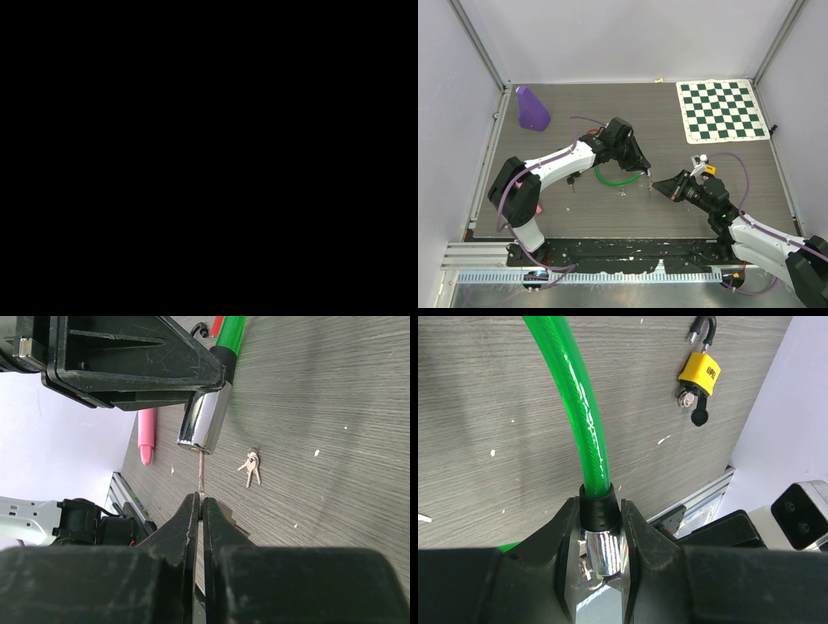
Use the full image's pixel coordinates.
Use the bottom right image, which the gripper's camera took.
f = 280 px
which of the yellow padlock at (700, 377) and the surface at (807, 536) does the camera see from farther away
Answer:
The yellow padlock at (700, 377).
For this image, determine the depth of the surface at (706, 458). Answer in centimeters.
Answer:
52.7 cm.
Depth estimate for the surface at (549, 517), please. Answer in centimeters.
Answer:
29.3 cm.
Camera-to-surface at (554, 441) range? Answer in centimeters.
Answer:
24.6 cm.
What's the distance from my viewpoint to the surface at (623, 422)? Answer in centimeters.
Answer:
30.2 cm.
